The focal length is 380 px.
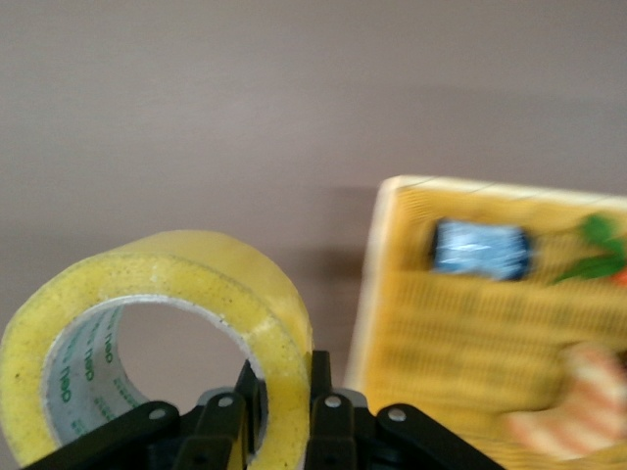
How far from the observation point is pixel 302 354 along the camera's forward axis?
0.429 feet

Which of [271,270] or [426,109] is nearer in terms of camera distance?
[271,270]

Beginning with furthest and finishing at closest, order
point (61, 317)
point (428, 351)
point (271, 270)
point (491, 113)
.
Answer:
point (428, 351) > point (491, 113) > point (271, 270) > point (61, 317)

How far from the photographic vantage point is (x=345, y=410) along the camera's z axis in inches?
4.47

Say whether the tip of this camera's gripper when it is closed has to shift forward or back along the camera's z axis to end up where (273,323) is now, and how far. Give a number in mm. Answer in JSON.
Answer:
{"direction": "back", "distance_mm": 38}

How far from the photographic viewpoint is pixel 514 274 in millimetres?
306

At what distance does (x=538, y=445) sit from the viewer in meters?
0.355

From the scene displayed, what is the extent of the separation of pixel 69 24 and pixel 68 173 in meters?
0.139

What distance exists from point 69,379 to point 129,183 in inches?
10.71

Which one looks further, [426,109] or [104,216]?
[104,216]

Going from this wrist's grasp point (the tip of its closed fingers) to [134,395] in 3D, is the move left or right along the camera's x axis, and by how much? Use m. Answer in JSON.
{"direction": "left", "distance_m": 0.075}

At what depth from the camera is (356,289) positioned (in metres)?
0.369

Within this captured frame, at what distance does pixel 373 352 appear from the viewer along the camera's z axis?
33.8cm

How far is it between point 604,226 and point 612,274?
54 millimetres

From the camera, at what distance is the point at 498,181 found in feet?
1.137

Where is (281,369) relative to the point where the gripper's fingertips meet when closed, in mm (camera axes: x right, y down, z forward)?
(-1, -14, -35)

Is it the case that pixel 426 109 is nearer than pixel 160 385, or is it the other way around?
pixel 426 109

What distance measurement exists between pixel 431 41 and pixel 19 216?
1.435 feet

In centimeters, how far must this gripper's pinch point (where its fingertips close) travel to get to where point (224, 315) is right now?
5.5

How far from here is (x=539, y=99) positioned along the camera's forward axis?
33.4 centimetres

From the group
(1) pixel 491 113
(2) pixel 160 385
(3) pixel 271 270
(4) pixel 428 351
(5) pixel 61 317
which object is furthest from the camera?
(2) pixel 160 385

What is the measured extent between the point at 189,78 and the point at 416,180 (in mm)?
231

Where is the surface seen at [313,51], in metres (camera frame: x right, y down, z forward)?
(-0.003, -0.168, 0.342)

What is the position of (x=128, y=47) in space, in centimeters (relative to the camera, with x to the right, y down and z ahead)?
(-17.6, -17.8, 35.3)

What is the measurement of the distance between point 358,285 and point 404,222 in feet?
0.254

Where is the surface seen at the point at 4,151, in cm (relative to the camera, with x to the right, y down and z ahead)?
(-31.1, -8.5, 37.5)

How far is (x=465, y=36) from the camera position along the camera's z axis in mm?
331
